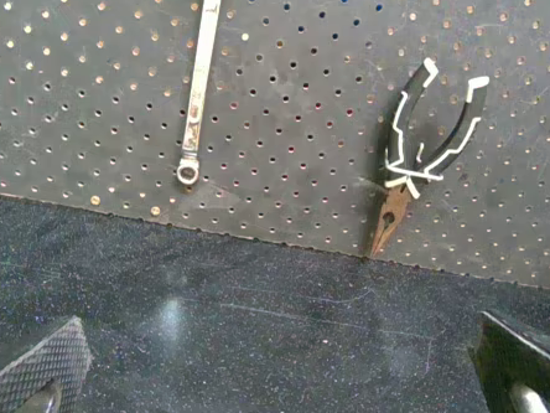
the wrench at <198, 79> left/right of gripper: left
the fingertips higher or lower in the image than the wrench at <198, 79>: lower
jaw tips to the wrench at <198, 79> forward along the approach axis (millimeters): 230
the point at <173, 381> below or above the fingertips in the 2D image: below
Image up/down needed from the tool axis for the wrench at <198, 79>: up
